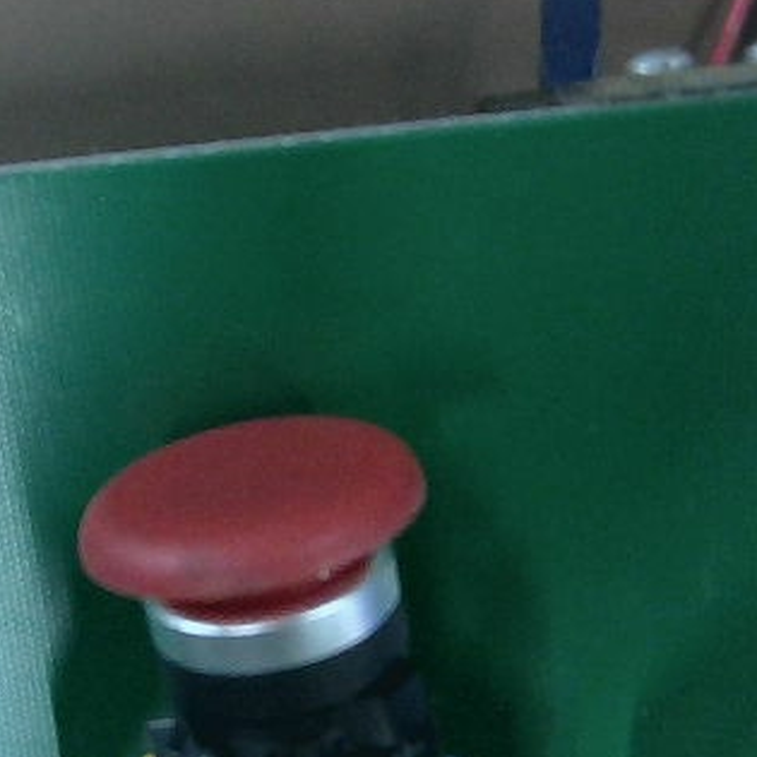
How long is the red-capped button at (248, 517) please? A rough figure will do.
Approx. 0.04 m.

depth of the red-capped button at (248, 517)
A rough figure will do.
Approx. 0.13 m.

